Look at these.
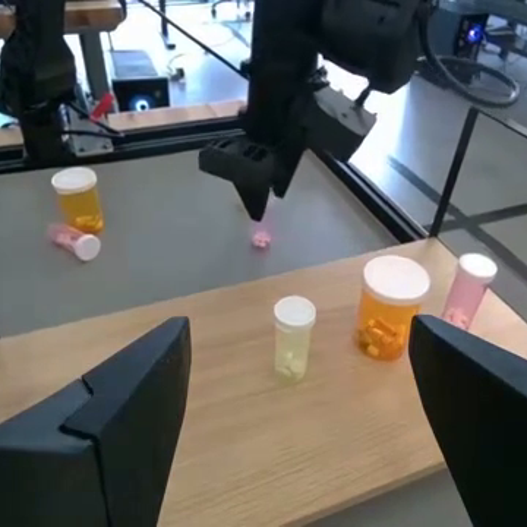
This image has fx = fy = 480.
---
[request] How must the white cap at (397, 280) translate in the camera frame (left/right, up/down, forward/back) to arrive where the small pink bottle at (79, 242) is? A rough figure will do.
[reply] Left: 281 mm, up: 32 mm, forward: 185 mm
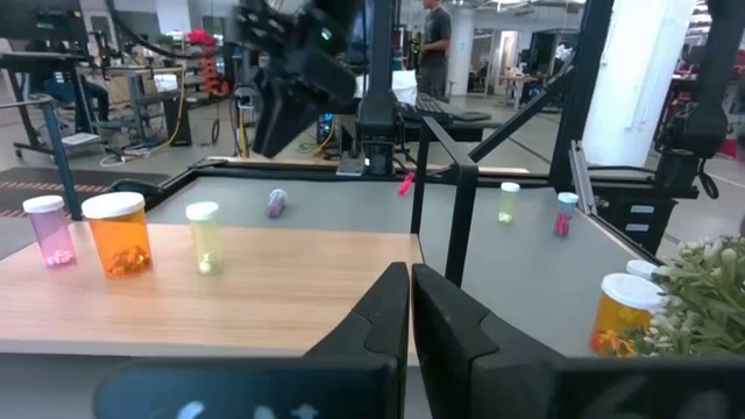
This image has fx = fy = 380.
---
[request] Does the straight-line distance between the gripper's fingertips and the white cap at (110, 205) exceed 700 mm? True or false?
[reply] False
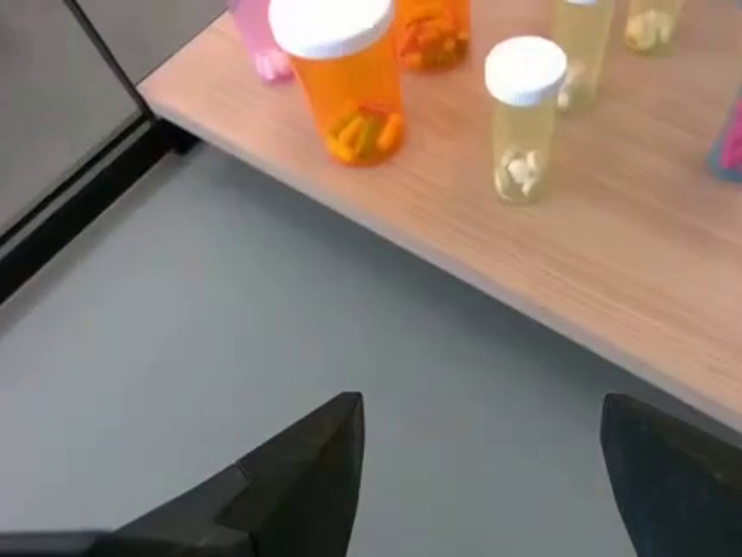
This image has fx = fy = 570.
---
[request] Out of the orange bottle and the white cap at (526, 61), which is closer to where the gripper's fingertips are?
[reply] The white cap
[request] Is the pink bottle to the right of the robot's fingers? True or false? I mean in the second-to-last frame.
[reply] False
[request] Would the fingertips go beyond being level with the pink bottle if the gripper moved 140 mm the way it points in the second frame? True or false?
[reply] False
